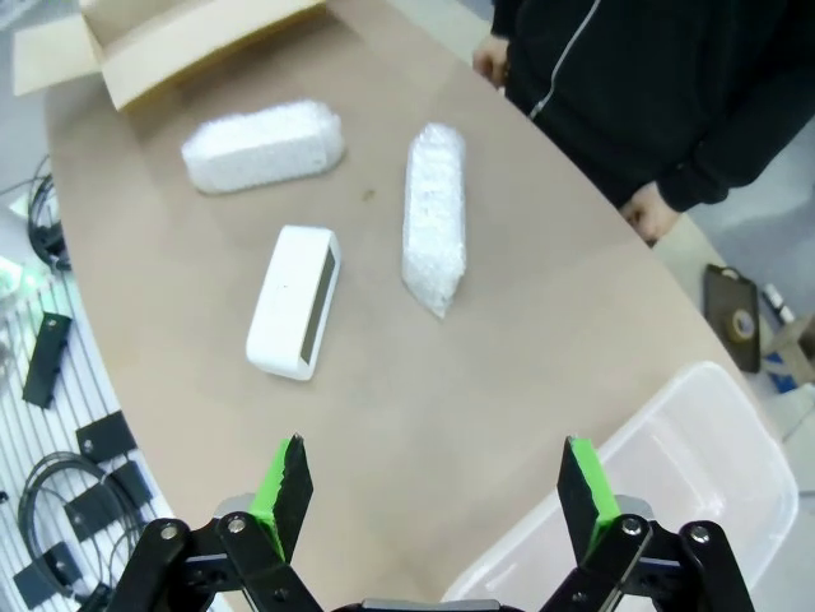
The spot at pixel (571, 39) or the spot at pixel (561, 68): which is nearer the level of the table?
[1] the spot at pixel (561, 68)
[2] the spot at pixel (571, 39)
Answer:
1
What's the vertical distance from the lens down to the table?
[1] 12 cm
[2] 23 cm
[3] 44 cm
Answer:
3
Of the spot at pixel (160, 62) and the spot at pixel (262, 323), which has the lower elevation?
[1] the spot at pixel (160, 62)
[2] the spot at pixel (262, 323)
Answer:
2
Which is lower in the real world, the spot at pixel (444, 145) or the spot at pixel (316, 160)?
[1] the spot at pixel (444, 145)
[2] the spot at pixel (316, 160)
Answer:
2
